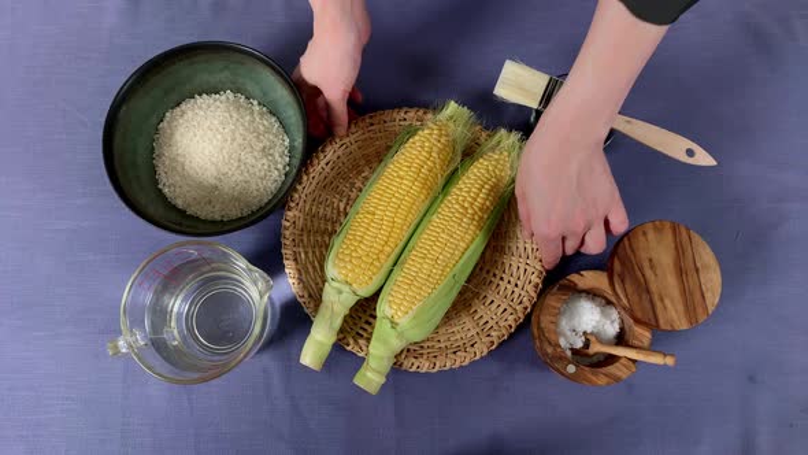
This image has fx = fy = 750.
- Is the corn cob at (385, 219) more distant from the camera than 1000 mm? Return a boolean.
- False
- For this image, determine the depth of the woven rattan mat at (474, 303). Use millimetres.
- The photo places the woven rattan mat at (474, 303) at a depth of 635 mm.
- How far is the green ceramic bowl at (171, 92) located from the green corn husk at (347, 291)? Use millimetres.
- The segment joining the green ceramic bowl at (171, 92) and the green corn husk at (347, 291) has a length of 219 mm.
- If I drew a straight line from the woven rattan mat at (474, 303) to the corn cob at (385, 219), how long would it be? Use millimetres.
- The woven rattan mat at (474, 303) and the corn cob at (385, 219) sit about 106 mm from each other.
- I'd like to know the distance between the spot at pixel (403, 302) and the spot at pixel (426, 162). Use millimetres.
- The segment joining the spot at pixel (403, 302) and the spot at pixel (426, 162) has a length of 117 mm.
